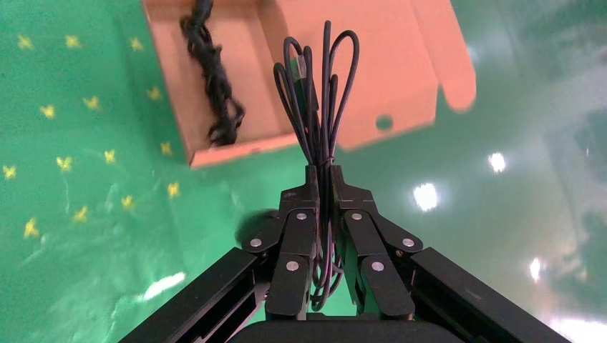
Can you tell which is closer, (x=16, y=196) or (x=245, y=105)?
(x=16, y=196)

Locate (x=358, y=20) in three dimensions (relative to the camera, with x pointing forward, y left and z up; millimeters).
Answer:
(426, -73, 212)

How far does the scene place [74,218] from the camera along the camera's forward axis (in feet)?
1.147

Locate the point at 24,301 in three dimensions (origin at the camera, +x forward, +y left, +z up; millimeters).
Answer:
(315, 286, -129)

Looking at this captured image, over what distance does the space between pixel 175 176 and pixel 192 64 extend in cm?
17.0

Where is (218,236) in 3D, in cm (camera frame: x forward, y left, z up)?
(42.8, 11.9, -8.5)

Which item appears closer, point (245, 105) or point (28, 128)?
point (28, 128)

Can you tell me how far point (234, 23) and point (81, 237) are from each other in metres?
0.369

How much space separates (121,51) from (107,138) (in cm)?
12.4

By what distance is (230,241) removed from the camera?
43.5cm

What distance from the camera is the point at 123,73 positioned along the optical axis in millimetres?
411

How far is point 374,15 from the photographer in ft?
1.408

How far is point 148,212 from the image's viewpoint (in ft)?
1.280

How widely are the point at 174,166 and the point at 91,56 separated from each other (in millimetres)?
172

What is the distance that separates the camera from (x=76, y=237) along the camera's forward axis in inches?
13.66

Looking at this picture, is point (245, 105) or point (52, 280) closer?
point (52, 280)

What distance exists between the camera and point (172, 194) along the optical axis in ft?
1.342

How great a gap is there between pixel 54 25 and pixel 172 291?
1.184 ft

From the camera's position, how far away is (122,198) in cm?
37.8

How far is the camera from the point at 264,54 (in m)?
0.506

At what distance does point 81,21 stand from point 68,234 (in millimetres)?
270
